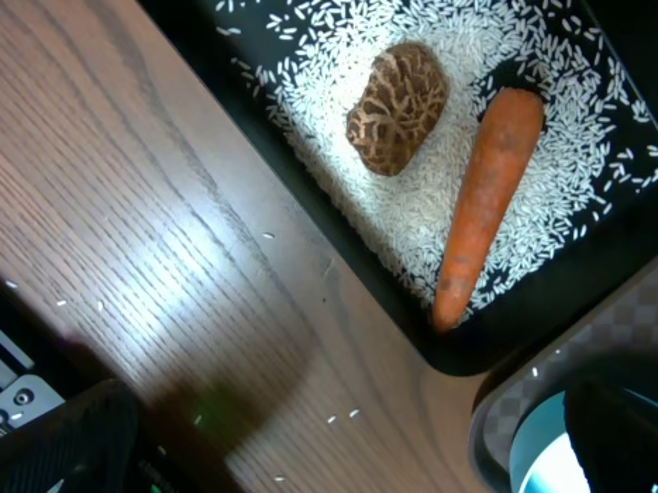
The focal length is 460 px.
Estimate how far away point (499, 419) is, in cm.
28.5
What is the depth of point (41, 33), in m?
0.233
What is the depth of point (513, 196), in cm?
25.2
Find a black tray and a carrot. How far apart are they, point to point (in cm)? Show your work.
Black tray: pixel (634, 13), depth ~ 21.3 cm
Carrot: pixel (512, 121), depth ~ 21.5 cm
Gap in the image plane ~ 7.7 cm
Depth gap = 21.5 - 21.3 = 0.2 cm
Distance = sqrt(gap in the image plane**2 + depth gap**2) = sqrt(7.7**2 + 0.2**2) = 7.7 cm
